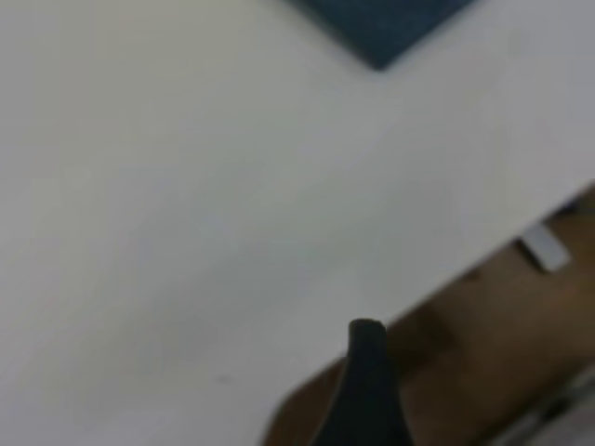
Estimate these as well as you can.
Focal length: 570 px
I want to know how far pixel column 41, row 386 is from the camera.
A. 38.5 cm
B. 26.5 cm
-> A. 38.5 cm
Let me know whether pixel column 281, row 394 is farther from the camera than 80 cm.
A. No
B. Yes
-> A. No
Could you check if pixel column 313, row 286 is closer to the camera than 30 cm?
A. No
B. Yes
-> A. No
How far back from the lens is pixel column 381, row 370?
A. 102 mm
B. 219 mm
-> A. 102 mm
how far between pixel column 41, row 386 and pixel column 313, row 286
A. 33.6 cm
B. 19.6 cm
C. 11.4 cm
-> B. 19.6 cm
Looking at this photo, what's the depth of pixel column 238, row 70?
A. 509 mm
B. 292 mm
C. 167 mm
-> A. 509 mm
